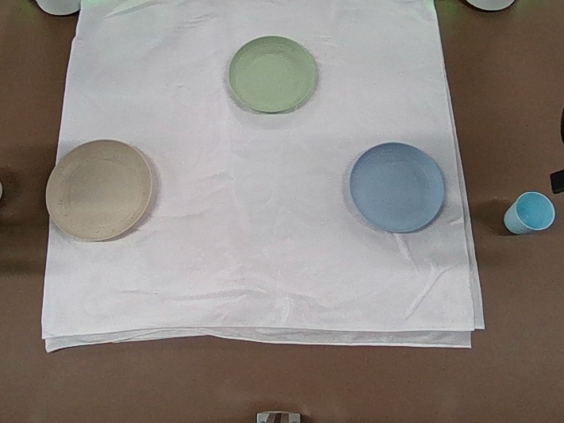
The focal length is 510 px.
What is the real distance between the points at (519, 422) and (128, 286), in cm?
79.7
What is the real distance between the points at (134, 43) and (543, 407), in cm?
117.3
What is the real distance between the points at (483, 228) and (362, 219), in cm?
25.6
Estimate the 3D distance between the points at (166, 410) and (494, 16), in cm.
116.1
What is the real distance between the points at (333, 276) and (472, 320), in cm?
28.5
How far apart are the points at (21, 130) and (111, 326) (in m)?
0.513
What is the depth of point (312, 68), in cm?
120.4
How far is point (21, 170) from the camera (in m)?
1.154
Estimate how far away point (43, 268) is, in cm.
106.4
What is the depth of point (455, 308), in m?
1.025
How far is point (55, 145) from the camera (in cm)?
117.0
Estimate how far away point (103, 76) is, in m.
1.213
